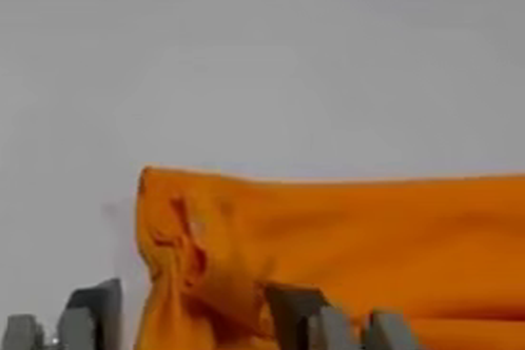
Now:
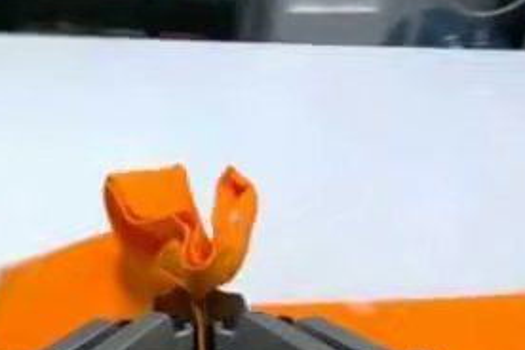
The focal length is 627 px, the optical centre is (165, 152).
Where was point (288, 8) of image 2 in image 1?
out of view
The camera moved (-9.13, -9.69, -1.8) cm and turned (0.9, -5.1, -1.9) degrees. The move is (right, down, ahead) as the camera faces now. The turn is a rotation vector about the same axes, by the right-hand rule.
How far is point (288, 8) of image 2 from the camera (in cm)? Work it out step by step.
In image 1: out of view, so can't triangulate
Depth ≈ 162.0 cm
